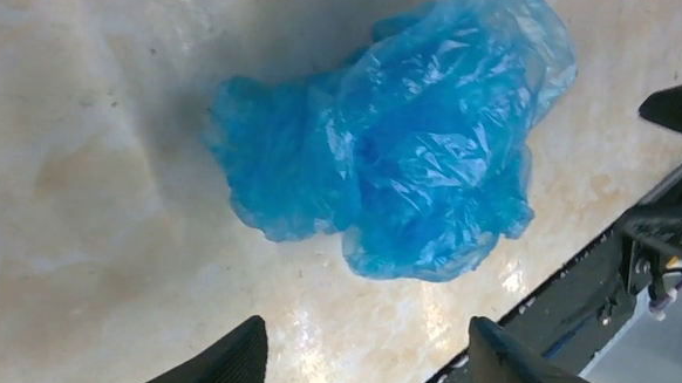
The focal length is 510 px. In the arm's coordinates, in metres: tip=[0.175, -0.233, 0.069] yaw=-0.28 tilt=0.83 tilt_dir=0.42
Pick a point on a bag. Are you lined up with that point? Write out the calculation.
Bag: pixel (372, 150)
Spot straight below the gripper: (267, 272)
Gap right in the picture: about 0.009 m
Gap up in the picture: about 0.051 m
Picture right, in the arm's axes = (cos(yaw), sin(yaw)) = (cos(-0.28), sin(-0.28)) = (0.961, -0.276)
Picture up, in the arm's axes = (-sin(yaw), cos(yaw)) = (0.276, 0.961)
Move = gap right * picture right + gap up * picture up = 0.009 * (0.961, -0.276) + 0.051 * (0.276, 0.961) = (0.023, 0.047) m
Goal = tip + move = (0.175, -0.233) + (0.023, 0.047) = (0.198, -0.186) m
Distance to move = sqrt(0.023^2 + 0.047^2) = 0.052 m
Lined up (within 0.02 m)? 0.052 >= 0.02, so no
